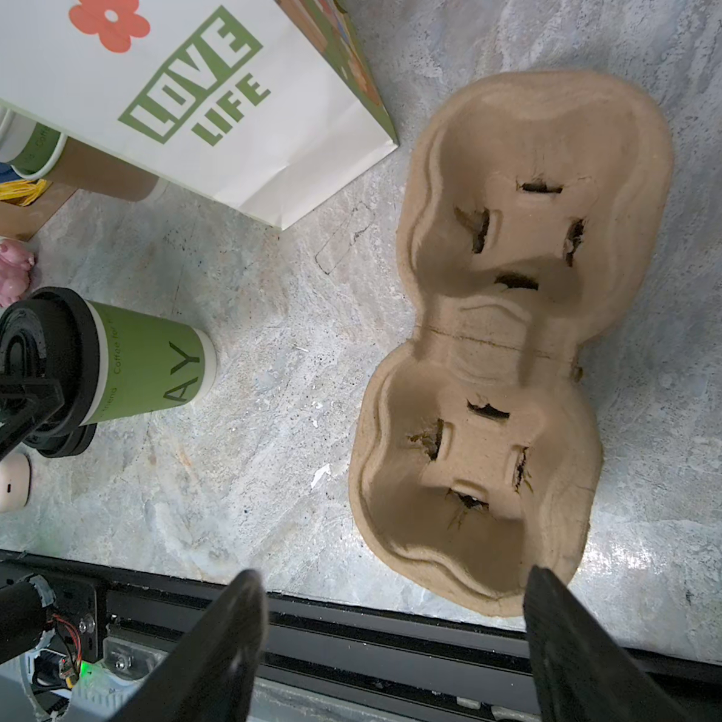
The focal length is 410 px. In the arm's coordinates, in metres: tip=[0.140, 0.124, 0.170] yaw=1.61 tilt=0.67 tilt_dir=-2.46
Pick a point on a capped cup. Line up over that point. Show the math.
Capped cup: at (145, 366)
Going straight down, the gripper lands at: (494, 476)
Gap right in the image ≈ -0.228 m
Gap up in the image ≈ 0.056 m
Image right, in the arm's axes = (cos(yaw), sin(yaw)) = (cos(1.61), sin(1.61)) = (-0.039, 0.999)
Image up, in the arm's axes = (-sin(yaw), cos(yaw)) = (-0.999, -0.039)
Move = gap right * image right + gap up * image up = -0.228 * (-0.039, 0.999) + 0.056 * (-0.999, -0.039) = (-0.047, -0.230) m
New position = tip + move = (0.140, 0.124) + (-0.047, -0.230) = (0.093, -0.106) m
Length of the move = sqrt((-0.047)^2 + (-0.230)^2) = 0.235 m
Lined up before moving (within 0.02 m)? 0.235 >= 0.02, so no
